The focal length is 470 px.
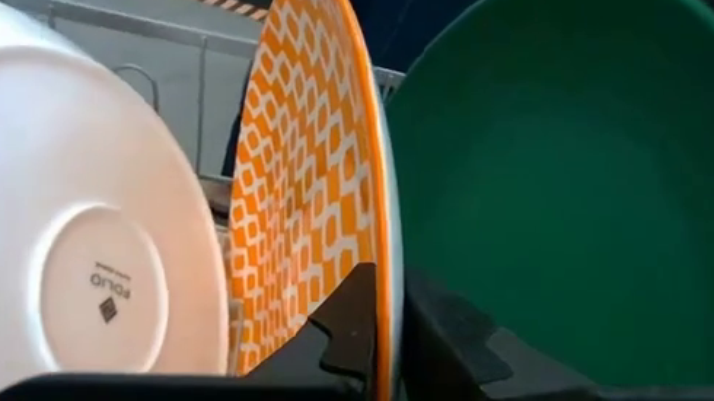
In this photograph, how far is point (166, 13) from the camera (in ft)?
5.559

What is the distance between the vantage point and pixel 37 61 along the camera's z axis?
0.152 m

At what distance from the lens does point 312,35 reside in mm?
149

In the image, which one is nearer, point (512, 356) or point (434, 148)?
point (512, 356)

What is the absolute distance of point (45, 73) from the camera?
6.09 inches

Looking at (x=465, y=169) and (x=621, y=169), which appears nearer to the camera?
(x=621, y=169)

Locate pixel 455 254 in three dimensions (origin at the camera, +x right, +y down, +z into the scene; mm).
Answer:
(43, 24, 212)

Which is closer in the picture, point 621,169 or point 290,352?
point 290,352

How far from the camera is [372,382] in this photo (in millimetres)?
74

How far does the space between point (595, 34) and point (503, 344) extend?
129 mm

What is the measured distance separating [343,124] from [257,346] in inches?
4.08

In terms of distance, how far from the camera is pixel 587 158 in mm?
168

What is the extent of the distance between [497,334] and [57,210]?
0.513 feet

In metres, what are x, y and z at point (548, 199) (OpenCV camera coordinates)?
(0.071, 0.000, 0.179)

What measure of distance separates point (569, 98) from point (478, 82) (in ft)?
0.120

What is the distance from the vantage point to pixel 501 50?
18.2 centimetres

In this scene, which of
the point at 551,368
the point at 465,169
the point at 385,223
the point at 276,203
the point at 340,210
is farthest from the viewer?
the point at 465,169

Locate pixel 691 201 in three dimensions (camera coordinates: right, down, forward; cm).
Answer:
(9.6, 0.0, 13.9)

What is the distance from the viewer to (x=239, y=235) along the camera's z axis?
0.209m

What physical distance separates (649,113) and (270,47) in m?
0.131

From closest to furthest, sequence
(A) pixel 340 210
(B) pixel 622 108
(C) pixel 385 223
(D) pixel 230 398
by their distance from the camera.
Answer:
(D) pixel 230 398
(C) pixel 385 223
(A) pixel 340 210
(B) pixel 622 108

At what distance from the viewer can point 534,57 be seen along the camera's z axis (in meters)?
0.176

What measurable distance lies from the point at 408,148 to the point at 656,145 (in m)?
0.100
